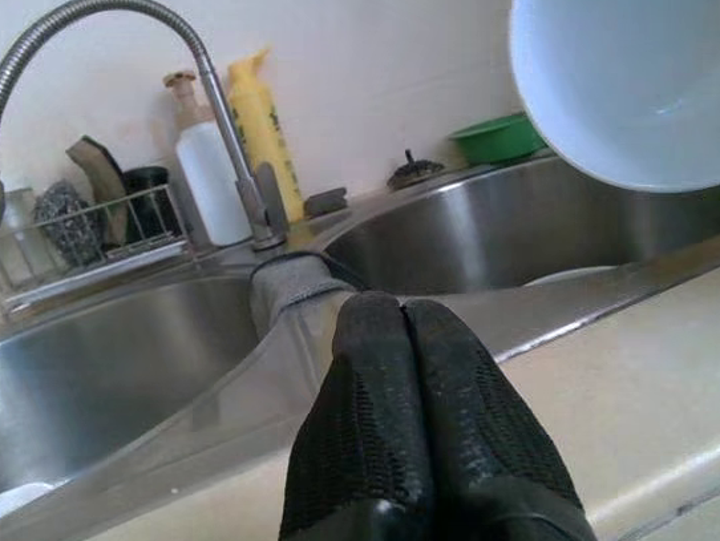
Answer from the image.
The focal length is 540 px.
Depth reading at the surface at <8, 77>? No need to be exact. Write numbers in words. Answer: three hundred eighty-nine millimetres
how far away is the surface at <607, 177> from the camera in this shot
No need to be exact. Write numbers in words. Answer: two hundred thirty-eight millimetres
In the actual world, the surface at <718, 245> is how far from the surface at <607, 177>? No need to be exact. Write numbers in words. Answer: fifty-three millimetres
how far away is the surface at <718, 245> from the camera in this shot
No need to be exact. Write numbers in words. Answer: two hundred twenty-five millimetres
